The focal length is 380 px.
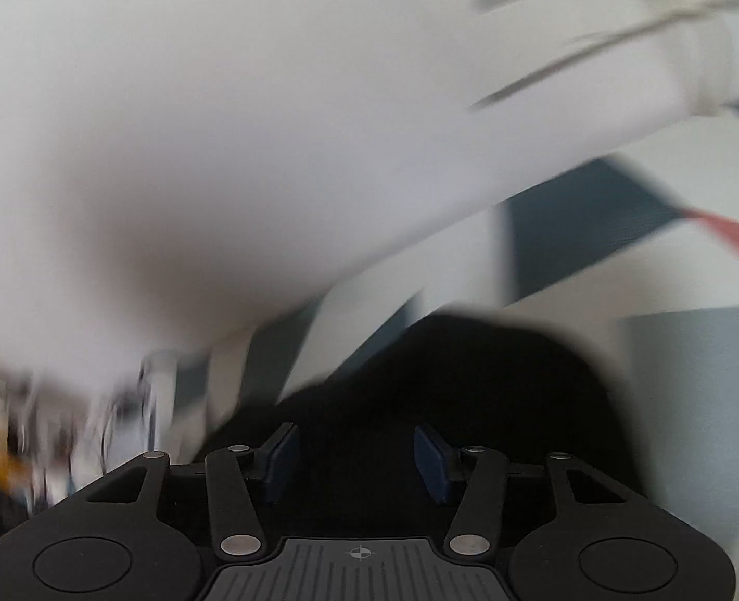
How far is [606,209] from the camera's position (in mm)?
176

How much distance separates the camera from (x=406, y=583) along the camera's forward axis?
0.04 meters

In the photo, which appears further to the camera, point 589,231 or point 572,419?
point 589,231

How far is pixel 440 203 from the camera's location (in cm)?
24.6

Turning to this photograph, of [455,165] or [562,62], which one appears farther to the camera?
[455,165]

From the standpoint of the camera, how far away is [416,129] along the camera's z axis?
204 mm

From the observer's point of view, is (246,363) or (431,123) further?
(246,363)

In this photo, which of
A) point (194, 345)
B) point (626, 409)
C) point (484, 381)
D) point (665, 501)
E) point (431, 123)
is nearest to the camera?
point (665, 501)

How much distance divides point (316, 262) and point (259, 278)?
59mm

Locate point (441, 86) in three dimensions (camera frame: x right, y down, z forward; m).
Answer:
(0.038, -0.112, 0.180)

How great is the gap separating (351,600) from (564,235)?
0.643 feet

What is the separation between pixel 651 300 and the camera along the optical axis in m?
0.14

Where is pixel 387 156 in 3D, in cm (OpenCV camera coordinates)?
(1.1, -8.5, 22.1)

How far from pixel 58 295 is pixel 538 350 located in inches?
19.79

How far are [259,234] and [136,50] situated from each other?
164 millimetres

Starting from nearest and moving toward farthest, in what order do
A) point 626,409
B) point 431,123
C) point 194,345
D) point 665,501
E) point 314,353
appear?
point 665,501, point 626,409, point 431,123, point 314,353, point 194,345

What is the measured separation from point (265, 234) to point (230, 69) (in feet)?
0.43

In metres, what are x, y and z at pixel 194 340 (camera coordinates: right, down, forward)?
(-0.207, 0.044, 0.430)

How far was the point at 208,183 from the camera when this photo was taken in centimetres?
24.4

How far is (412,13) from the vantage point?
0.15 m

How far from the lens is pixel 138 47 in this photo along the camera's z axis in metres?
0.15

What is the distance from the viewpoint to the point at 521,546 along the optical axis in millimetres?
51

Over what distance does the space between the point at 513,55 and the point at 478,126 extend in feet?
0.16
